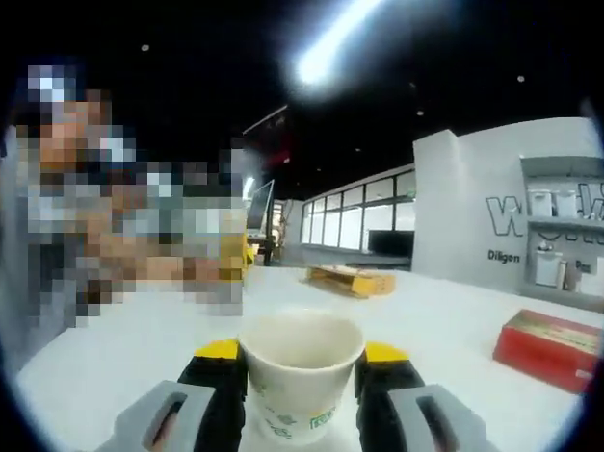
Q: Which of the spot at pixel (426,134) and the spot at pixel (459,207) is at the greater distance from the camera?
A: spot at pixel (426,134)
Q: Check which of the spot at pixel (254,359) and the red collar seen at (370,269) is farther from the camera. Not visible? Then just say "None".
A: None
Q: Locate a yellow carton with one point. Not visible? Then just say "None".
A: (353,279)
